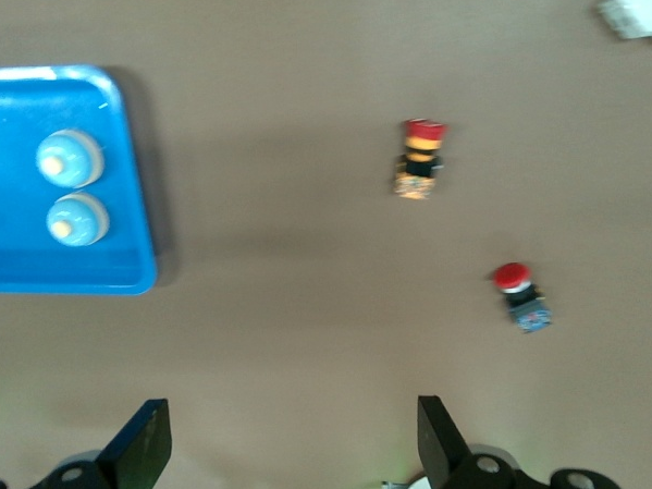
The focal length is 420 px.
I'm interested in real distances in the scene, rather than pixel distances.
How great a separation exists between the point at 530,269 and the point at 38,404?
29.17 inches

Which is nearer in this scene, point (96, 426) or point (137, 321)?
point (137, 321)

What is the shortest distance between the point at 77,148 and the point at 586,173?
21.41 inches

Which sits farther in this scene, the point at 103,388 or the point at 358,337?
the point at 103,388

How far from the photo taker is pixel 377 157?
457 millimetres

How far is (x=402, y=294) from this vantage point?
0.514 m

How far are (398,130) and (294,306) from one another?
9.75 inches

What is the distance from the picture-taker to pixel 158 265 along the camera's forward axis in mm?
533

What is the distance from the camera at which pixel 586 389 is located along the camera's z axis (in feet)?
1.762

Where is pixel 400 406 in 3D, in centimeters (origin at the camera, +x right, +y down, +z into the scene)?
(10.2, 22.4, 57.8)

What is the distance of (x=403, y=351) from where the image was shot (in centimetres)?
54.4

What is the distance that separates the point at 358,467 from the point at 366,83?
53.9 cm

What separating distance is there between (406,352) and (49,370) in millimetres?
527

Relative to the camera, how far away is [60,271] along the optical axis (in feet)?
1.771

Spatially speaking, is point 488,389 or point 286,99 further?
point 488,389

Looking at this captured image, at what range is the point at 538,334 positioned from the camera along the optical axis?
1.693ft

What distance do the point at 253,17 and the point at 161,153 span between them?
6.97 inches

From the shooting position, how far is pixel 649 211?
44.9 centimetres

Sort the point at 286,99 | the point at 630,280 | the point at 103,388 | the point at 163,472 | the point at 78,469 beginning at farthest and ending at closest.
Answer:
the point at 163,472 > the point at 103,388 > the point at 630,280 > the point at 286,99 > the point at 78,469

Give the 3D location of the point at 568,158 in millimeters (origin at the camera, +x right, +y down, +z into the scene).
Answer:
(252, -89, 438)

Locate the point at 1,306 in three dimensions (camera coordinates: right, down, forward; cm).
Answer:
(-45.8, 8.8, 58.3)

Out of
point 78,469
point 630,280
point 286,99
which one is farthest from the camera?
point 630,280

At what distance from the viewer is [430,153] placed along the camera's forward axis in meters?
0.424
